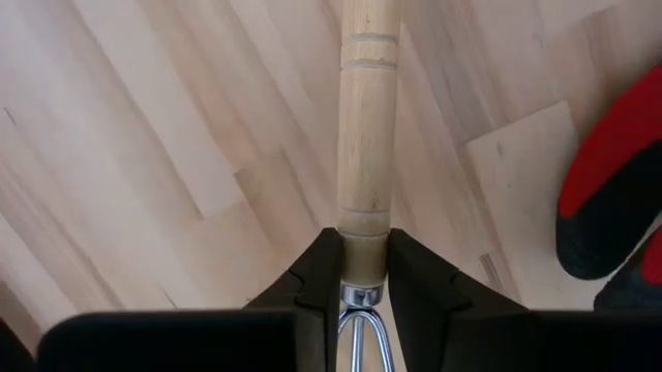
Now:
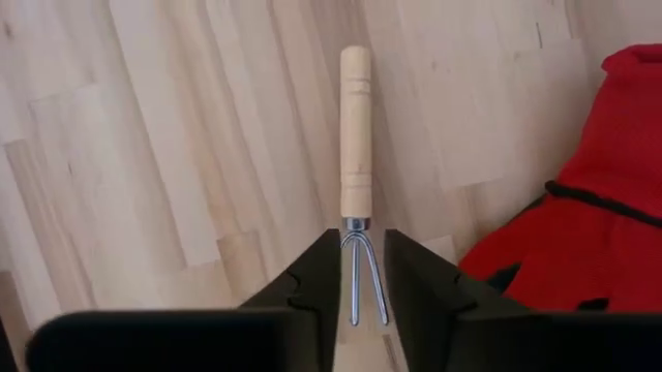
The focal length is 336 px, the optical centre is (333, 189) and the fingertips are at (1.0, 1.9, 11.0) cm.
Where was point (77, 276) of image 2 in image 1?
[72, 256]
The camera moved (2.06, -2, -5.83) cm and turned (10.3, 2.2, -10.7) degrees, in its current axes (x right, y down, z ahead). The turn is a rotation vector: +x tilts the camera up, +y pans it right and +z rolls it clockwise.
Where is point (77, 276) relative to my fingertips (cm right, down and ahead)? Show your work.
Match in image 1: (72, 256)
Lens distortion: small
Corrected for the turn = (72, 256) rotated by (-10.3, -2.2, 10.7) degrees = (25, 269)
Disparity in x = 25 − 77 = -52 px
Pixels from centre = 25 − 333 = -308 px
Depth = (focal length × move right − pixels from centre × move ahead) / disparity = (336 × 2.06 − (-308) × (-5.83)) / (-52) = (692.16 − 1795.64) / (-52) = -1103.48 / (-52) = 21.2 cm
Right of the camera ≈ -16.4 cm
Down from the camera ≈ 5.6 cm
From the fingertips = (right, down, depth) − fingertips = (-16.4, 5.6, 21.2) − (1.0, 1.9, 11.0) = (-17.4, 3.7, 10.2) cm
Is that point where the fingertips would close? no
